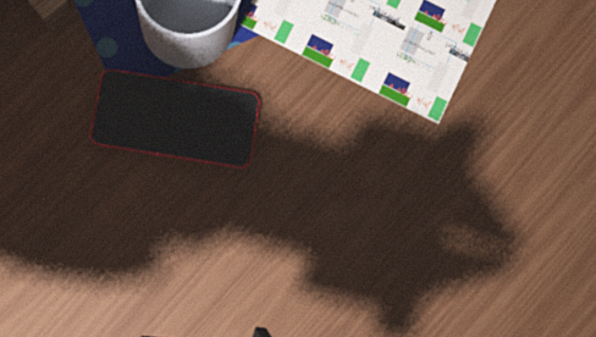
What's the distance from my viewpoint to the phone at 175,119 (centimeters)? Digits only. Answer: 72.4
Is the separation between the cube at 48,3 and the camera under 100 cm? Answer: Yes.
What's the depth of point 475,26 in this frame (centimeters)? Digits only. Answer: 78.1
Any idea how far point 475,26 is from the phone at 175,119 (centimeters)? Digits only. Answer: 30.4
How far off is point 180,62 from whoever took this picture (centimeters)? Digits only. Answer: 71.8
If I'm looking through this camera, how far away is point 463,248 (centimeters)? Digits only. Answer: 75.8
